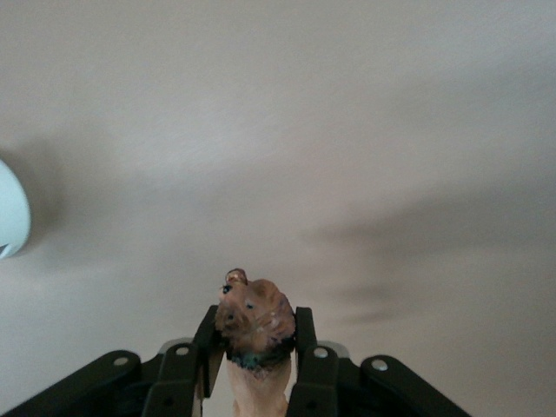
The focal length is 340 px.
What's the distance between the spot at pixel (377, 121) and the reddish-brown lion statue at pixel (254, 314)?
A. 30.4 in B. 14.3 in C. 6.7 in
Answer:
C
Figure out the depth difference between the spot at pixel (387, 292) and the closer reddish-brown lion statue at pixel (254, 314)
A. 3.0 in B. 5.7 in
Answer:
B
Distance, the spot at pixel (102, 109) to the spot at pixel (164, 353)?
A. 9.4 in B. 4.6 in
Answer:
A
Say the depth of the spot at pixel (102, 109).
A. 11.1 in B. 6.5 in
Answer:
A
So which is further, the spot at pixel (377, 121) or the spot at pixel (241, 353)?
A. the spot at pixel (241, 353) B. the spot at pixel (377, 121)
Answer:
B
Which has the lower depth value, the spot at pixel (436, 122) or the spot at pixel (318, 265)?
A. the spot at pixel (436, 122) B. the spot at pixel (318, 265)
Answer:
A
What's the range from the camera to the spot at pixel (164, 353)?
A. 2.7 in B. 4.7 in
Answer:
B
